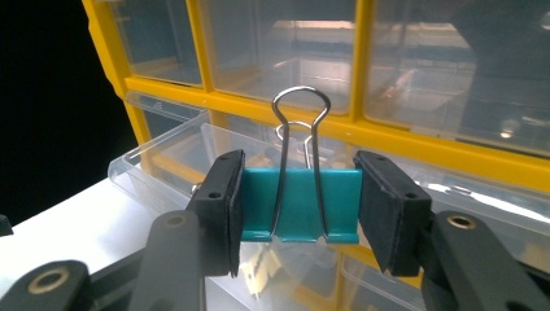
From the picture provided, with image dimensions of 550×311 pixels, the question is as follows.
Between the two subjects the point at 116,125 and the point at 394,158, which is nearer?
the point at 394,158

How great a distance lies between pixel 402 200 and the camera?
0.07m

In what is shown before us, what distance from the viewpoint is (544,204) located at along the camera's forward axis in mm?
120

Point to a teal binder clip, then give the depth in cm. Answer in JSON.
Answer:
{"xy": [298, 205], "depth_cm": 8.9}

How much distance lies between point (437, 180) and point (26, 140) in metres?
1.14

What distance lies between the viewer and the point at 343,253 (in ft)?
0.70

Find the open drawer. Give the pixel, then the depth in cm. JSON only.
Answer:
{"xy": [195, 152], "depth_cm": 22.7}

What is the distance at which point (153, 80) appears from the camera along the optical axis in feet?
0.90

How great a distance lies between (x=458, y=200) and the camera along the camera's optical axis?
0.14 metres

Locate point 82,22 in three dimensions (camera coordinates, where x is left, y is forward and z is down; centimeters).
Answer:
(65.4, 95.2, -45.2)

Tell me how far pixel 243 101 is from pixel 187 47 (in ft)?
0.49

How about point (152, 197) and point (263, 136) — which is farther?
point (263, 136)

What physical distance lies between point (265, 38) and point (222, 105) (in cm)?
6.0

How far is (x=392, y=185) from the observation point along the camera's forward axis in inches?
3.00

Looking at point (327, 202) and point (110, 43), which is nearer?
point (327, 202)

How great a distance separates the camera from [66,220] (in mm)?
429

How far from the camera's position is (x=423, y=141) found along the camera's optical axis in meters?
0.14

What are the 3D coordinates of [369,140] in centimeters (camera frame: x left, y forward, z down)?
(-5.3, 15.8, -0.8)

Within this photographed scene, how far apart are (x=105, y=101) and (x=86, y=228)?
775 mm
